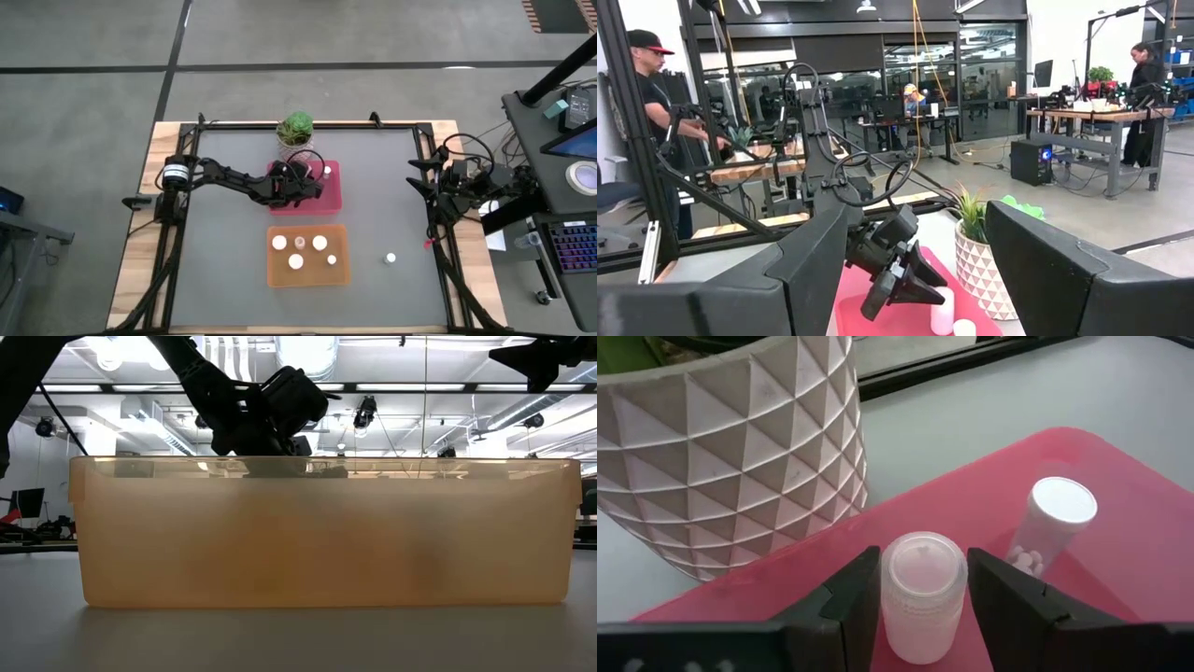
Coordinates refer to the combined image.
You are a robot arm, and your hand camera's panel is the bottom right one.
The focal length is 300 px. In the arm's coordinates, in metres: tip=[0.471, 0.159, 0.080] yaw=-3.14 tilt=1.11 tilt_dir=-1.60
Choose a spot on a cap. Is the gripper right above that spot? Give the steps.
Cap: at (923, 564)
Spot straight below the gripper: (926, 559)
Error right in the picture ≈ -0.001 m
Error up in the picture ≈ -0.002 m
Picture right, in the arm's axes = (cos(yaw), sin(yaw)) = (cos(-3.14), sin(-3.14)) = (-1.000, -0.002)
Picture up, in the arm's axes = (-sin(yaw), cos(yaw)) = (0.002, -1.000)
Move = error right × picture right + error up × picture up = -0.001 × (-1.000, -0.002) + (-0.002) × (0.002, -1.000) = (0.001, 0.002) m
Goal = tip + move = (0.471, 0.159) + (0.001, 0.002) = (0.472, 0.161) m
Length of the move = √(0.001² + 0.002²) = 0.002 m
Lined up (within 0.02 m)? 0.002 < 0.02, so yes
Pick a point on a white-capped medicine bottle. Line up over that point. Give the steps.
White-capped medicine bottle: at (921, 599)
Spot straight below the gripper: (926, 559)
Error right in the picture ≈ -0.002 m
Error up in the picture ≈ -0.014 m
Picture right, in the arm's axes = (cos(yaw), sin(yaw)) = (cos(-3.14), sin(-3.14)) = (-1.000, -0.002)
Picture up, in the arm's axes = (-sin(yaw), cos(yaw)) = (0.002, -1.000)
Move = error right × picture right + error up × picture up = -0.002 × (-1.000, -0.002) + (-0.014) × (0.002, -1.000) = (0.002, 0.014) m
Goal = tip + move = (0.471, 0.159) + (0.002, 0.014) = (0.473, 0.173) m
Length of the move = √(0.002² + 0.014²) = 0.014 m
Lined up before moving (within 0.02 m)? 0.014 < 0.02, so yes
